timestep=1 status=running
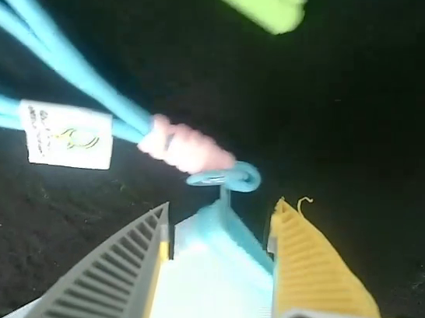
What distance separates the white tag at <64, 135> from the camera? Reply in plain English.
That's 140 millimeters.
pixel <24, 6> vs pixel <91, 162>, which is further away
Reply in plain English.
I think pixel <91, 162>.
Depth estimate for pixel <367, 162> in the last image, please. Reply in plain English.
160 millimeters, roughly.
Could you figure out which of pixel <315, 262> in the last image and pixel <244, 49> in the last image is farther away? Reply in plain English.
Pixel <244, 49> in the last image is further away.
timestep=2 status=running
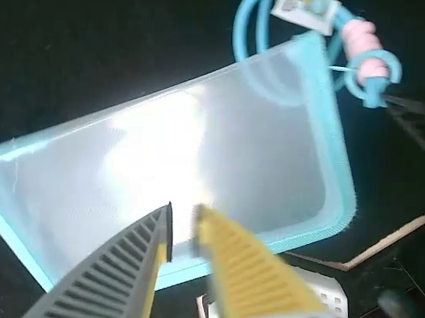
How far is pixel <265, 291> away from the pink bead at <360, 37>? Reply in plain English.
About 161 millimeters, straight-line.
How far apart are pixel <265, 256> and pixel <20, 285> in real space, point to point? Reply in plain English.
Estimated: 250 millimeters.
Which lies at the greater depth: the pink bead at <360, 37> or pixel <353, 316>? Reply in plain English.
That's pixel <353, 316>.
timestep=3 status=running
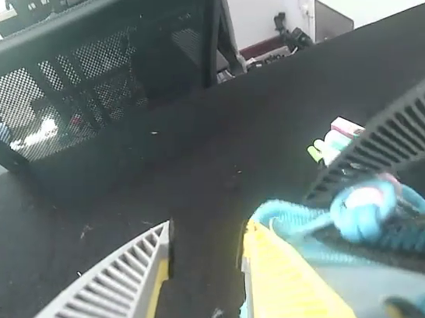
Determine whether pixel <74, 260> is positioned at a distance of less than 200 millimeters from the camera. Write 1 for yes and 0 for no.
0
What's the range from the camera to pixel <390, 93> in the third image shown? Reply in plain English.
About 479 millimeters from the camera.
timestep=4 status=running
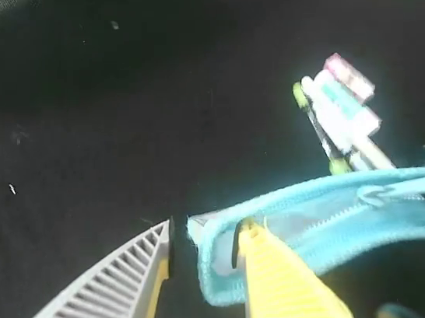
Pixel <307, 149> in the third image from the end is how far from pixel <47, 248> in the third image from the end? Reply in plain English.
Around 197 millimeters, point to point.
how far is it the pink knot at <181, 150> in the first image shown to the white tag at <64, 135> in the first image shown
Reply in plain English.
Close to 47 millimeters.
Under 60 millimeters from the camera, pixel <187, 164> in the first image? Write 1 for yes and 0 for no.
0
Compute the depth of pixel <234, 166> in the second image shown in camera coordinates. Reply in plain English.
About 236 millimeters.
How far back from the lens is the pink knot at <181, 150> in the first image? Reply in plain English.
About 147 millimeters.
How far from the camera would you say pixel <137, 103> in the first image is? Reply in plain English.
Around 142 millimeters.
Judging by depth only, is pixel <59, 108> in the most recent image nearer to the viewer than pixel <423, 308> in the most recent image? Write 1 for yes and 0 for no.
0
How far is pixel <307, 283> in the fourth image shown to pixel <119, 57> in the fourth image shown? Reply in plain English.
About 390 millimeters, straight-line.
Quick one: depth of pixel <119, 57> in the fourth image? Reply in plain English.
Estimated at 425 millimeters.
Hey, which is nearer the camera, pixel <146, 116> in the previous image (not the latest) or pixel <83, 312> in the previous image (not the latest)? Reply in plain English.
Pixel <83, 312> in the previous image (not the latest) is the nearer one.
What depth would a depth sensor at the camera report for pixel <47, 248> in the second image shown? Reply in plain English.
257 millimeters or so.
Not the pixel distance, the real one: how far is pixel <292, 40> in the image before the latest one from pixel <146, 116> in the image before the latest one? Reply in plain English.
About 973 millimeters.
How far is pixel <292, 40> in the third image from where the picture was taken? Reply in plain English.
Depth: 1393 millimeters.
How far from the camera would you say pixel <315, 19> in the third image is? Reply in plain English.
1335 millimeters from the camera.
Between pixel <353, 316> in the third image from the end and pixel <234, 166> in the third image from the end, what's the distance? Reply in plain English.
The distance is about 165 millimeters.
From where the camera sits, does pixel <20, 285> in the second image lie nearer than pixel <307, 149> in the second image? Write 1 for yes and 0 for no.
0
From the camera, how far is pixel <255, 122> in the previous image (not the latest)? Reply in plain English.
I'd say 516 millimeters.
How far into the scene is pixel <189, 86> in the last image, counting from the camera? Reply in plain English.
That's 402 millimeters.
